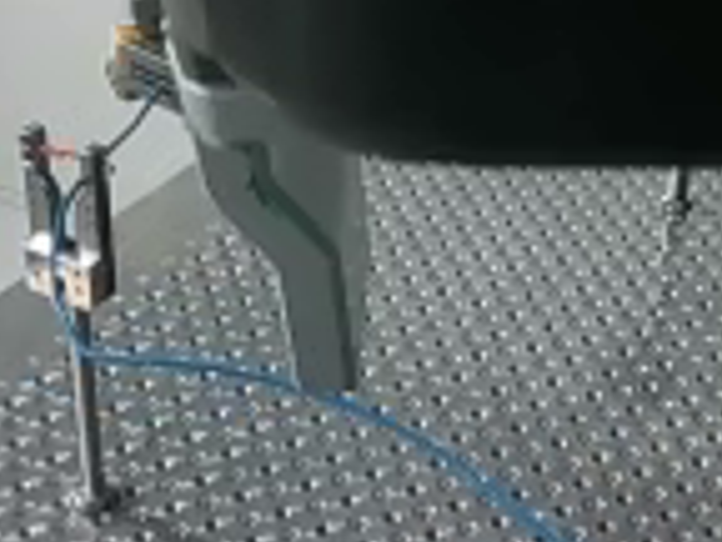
**Question:** The clip seen at column 62, row 238 is how far from the camera? A rough figure will do.
**Answer:** Judging by eye, the clip seen at column 62, row 238 is 57cm from the camera.

**Question:** please estimate depth for the post seen at column 82, row 419
A rough figure will do.
**Answer:** The post seen at column 82, row 419 has a depth from the camera of 61cm.

**Question:** How far away does the surface at column 177, row 228 sit from the point where this was shot? A rough figure will do.
**Answer:** The camera sees the surface at column 177, row 228 at a depth of 82cm.

